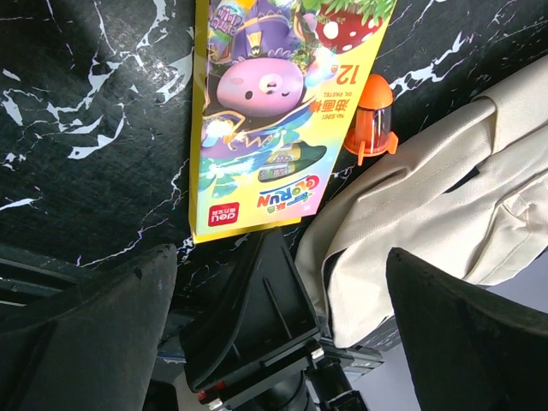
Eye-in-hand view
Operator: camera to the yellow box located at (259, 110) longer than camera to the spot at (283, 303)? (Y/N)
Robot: N.
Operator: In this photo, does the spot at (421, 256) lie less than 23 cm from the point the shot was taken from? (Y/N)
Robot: N.
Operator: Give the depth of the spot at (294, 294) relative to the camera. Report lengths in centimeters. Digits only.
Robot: 26.4
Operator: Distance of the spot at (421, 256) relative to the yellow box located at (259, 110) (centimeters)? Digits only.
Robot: 20.8
